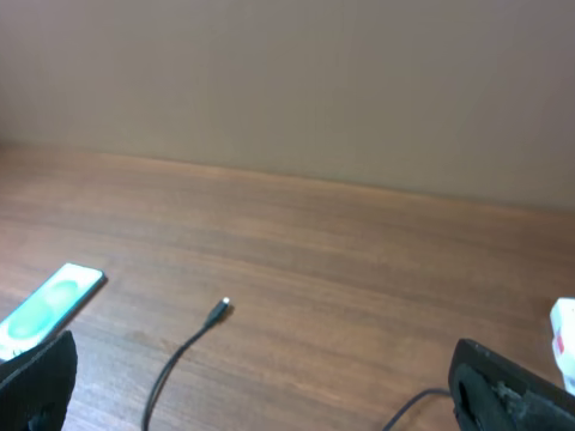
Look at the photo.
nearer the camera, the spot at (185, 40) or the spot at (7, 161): The spot at (185, 40)
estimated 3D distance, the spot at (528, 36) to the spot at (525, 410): 21.3 inches
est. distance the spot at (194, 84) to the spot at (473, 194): 19.2 inches
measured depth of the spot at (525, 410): 2.8 inches
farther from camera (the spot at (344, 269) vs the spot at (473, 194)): The spot at (473, 194)
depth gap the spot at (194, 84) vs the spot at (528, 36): 6.8 inches
